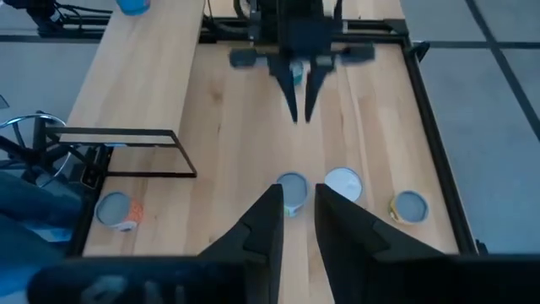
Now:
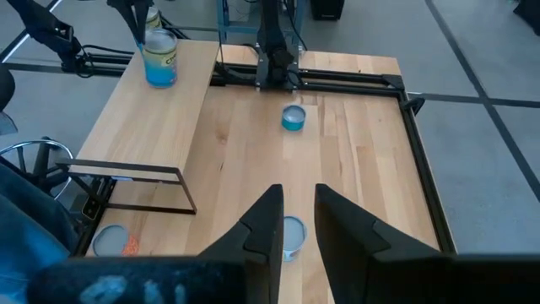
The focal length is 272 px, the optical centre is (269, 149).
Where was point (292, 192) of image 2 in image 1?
[293, 148]
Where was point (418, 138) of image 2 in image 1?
[422, 86]
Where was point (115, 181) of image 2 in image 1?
[111, 148]
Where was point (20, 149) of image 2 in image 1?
[15, 124]
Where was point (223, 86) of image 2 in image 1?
[213, 43]
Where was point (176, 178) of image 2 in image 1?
[172, 141]
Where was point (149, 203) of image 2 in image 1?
[148, 169]
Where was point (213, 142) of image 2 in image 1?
[208, 102]
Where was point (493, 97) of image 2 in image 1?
[501, 41]
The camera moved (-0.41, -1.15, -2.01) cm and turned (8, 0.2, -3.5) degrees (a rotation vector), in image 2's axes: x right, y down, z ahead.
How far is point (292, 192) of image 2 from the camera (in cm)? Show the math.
Same point in image 1: (293, 148)
Lens distortion: small
With the camera's turn undone = (293, 148) rotated by (-8, -0.2, 3.5) degrees = (291, 188)
Shift in y = 188 − 192 = -4 px, too small to triangulate
Depth ≈ 62.5 cm
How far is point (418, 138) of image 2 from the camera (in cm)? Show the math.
Same point in image 1: (422, 86)
Lens distortion: small
With the camera's turn undone = (422, 86) rotated by (-8, -0.2, 3.5) degrees = (420, 134)
Shift in y = 134 − 138 = -4 px, too small to triangulate
Depth ≈ 71.7 cm
